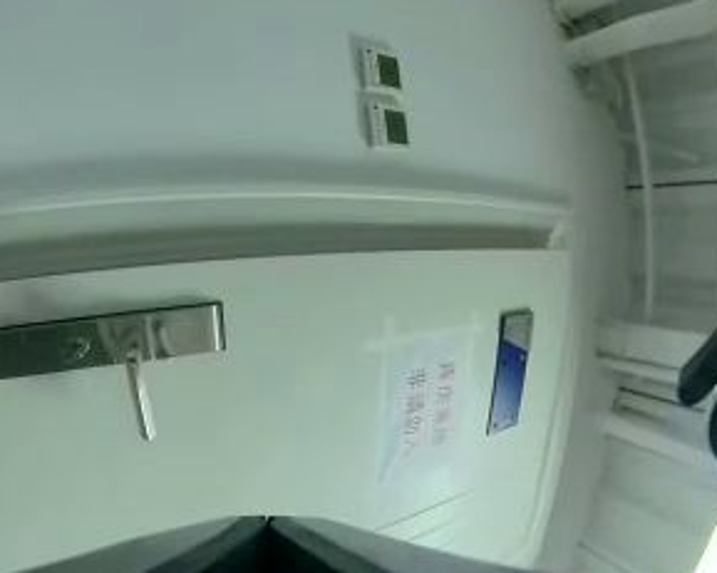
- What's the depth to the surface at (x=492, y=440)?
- That's 91.7 centimeters.
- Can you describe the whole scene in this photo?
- The view is turned on its side and shows a pale door with a metal lever handle, a paper notice with Chinese writing and a blue and silver plaque. Two small white panels with dark screens are mounted on the wall beside the door frame. White pipes and beams run along the right side of the picture.
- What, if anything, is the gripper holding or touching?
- The gripper doesn't appear to be holding or touching anything.
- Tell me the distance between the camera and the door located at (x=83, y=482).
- 41.1 centimeters from the camera.
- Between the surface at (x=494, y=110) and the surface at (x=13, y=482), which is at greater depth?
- Probably the surface at (x=494, y=110).
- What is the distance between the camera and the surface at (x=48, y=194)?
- 40.9 centimeters.
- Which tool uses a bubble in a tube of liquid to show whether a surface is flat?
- A spirit level
